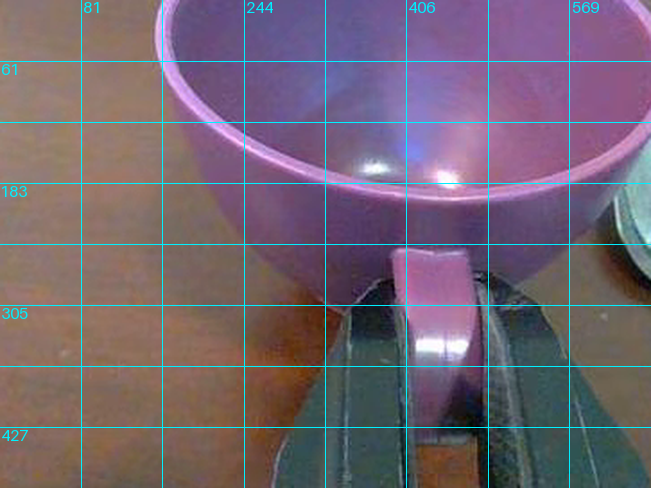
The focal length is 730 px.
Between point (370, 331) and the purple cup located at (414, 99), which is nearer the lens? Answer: point (370, 331)
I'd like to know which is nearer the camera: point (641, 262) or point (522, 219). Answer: point (522, 219)
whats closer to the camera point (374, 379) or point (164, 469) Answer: point (374, 379)
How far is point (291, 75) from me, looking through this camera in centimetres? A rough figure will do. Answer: 19
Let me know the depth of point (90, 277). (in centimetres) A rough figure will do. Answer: 20
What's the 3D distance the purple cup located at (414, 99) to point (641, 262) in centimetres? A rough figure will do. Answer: 8
